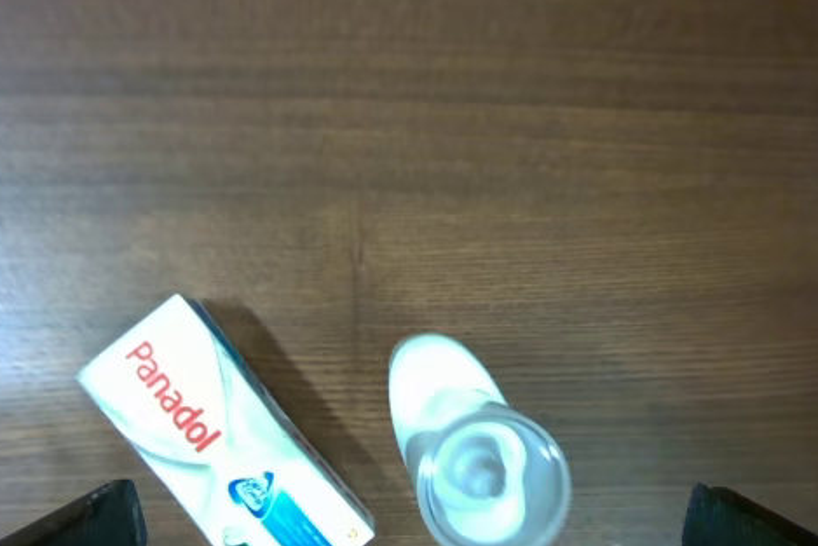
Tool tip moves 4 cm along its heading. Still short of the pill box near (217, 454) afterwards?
Yep
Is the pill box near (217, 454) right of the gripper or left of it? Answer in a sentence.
In this image, the pill box near (217, 454) sits on the gripper's left.
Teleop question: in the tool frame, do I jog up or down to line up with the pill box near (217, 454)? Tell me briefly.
Shift down.
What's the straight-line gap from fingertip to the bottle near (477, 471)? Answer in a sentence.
From the end effector fingertips to the bottle near (477, 471) it is 1.7 cm.
